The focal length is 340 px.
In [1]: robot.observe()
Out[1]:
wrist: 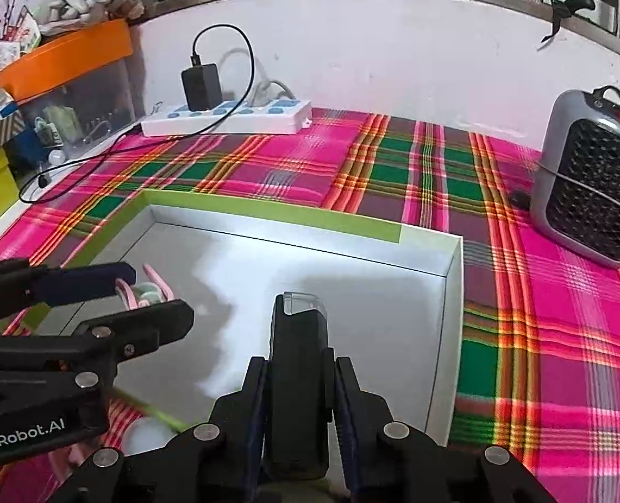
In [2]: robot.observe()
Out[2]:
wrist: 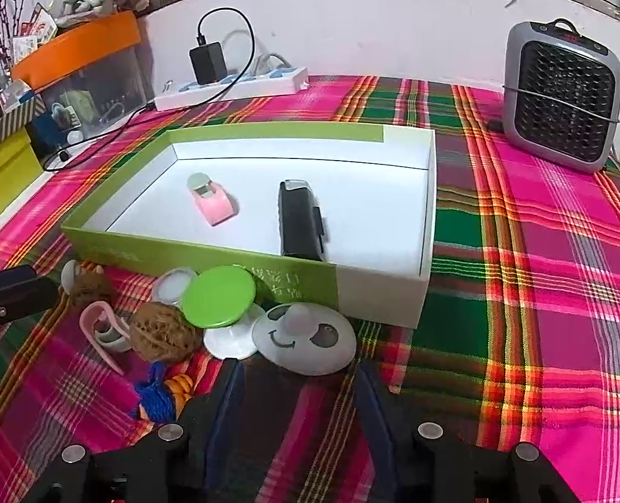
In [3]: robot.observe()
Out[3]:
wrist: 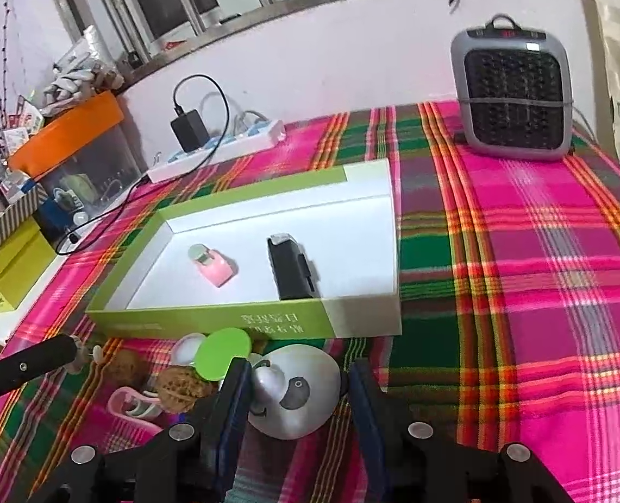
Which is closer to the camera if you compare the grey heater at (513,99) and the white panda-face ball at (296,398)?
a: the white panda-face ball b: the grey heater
a
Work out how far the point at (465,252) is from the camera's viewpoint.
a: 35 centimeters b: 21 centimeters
b
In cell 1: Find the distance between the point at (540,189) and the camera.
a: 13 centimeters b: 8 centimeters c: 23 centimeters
c
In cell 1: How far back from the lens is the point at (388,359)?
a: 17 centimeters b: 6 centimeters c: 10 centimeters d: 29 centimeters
a
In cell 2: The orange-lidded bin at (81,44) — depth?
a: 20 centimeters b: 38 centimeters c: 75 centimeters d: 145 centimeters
b
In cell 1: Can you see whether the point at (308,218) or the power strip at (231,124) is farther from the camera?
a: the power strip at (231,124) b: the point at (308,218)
a
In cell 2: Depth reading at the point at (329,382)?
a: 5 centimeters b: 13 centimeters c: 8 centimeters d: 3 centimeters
b
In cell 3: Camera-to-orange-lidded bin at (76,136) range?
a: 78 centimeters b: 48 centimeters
b
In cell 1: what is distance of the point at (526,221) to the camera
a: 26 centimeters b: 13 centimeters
a
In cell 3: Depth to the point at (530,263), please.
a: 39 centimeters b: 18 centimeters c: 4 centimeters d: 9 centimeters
b
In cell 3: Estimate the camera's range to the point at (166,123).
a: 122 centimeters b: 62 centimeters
b
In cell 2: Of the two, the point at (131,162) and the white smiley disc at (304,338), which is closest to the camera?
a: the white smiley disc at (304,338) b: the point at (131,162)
a
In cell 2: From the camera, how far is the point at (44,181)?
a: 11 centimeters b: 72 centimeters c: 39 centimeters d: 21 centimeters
c
